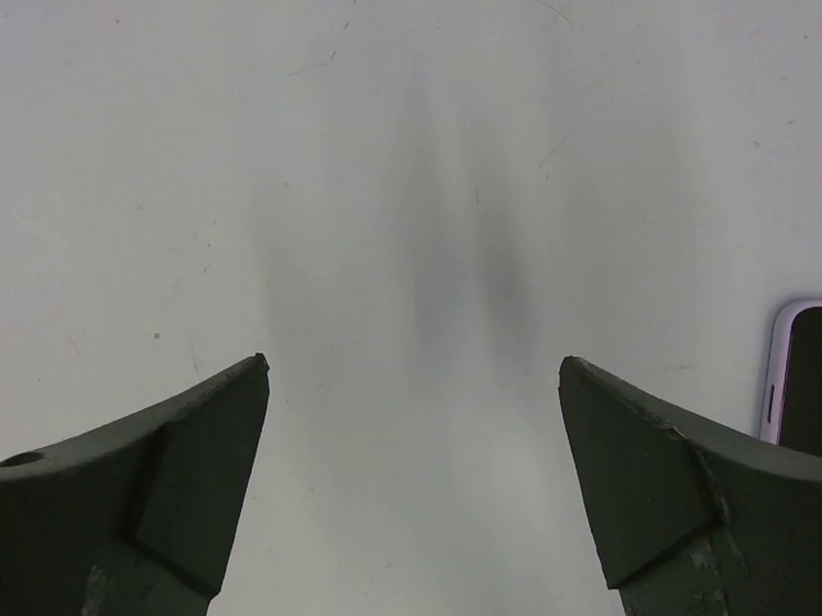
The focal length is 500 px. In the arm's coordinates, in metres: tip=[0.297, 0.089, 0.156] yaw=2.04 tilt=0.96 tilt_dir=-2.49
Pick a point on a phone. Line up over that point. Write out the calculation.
Phone: at (791, 407)
Spot straight below the gripper: (476, 352)
Error right in the image ≈ 0.154 m
Error up in the image ≈ -0.025 m
Image right, in the arm's axes = (cos(yaw), sin(yaw)) = (cos(2.04), sin(2.04)) = (-0.452, 0.892)
Image up, in the arm's axes = (-sin(yaw), cos(yaw)) = (-0.892, -0.452)
Move = error right · image right + error up · image up = 0.154 · (-0.452, 0.892) + (-0.025) · (-0.892, -0.452) = (-0.047, 0.149) m
New position = tip + move = (0.297, 0.089) + (-0.047, 0.149) = (0.250, 0.238) m
Distance to move = √((-0.047)² + 0.149²) = 0.156 m
Lined up already (within 0.02 m)? 0.156 ≥ 0.02, so no
